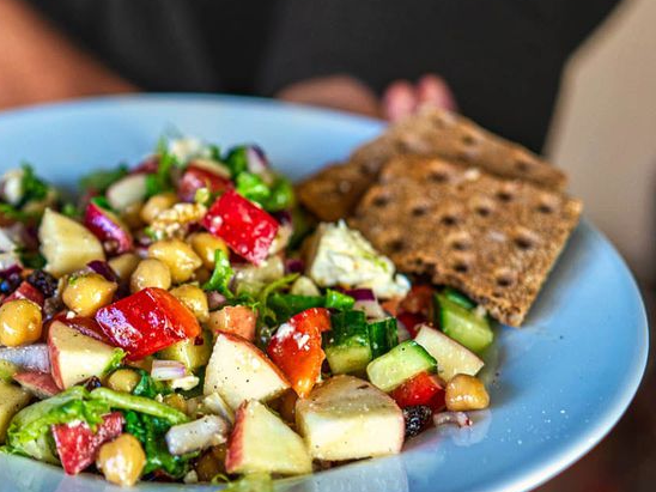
[request] Is the spot at pixel (369, 205) nearer the camera than the salad, or is it the reverse? Use a full sentence.
[reply] Between the spot at pixel (369, 205) and the salad, the one more in the foreground is the salad.
[request] Is the crispbread cracker located at (468, 230) less than 40cm out from the lens? True or false?
[reply] False.
[request] dist the red bell pepper piece located at (146, 322) to the diced apple located at (348, 419)? [cm] Round it. Use a full sentence.
[reply] In the real scene, the red bell pepper piece located at (146, 322) and the diced apple located at (348, 419) are separated by 6cm, point to point.
[request] So how far away from us is the diced apple located at (348, 419) in this picture? [cm] Round it. Use a full sentence.
[reply] From the viewpoint of this photo, the diced apple located at (348, 419) is 48cm away.
[request] distance from the crispbread cracker located at (468, 230) to the salad located at (159, 322)? [cm] Round it. Use a full sentence.
[reply] The actual distance between the crispbread cracker located at (468, 230) and the salad located at (159, 322) is close to 12cm.
[request] Which is closer to the camera if you compare the spot at pixel (420, 19) and the spot at pixel (128, 356)? Use a full sentence.
[reply] In the depth comparison of the spot at pixel (420, 19) and the spot at pixel (128, 356), the closer one is the spot at pixel (128, 356).
[request] Depth reading at the red bell pepper piece located at (146, 322)? [cm] Round it. Use a full sentence.
[reply] Seen from the camera, the red bell pepper piece located at (146, 322) lies at a depth of 50cm.
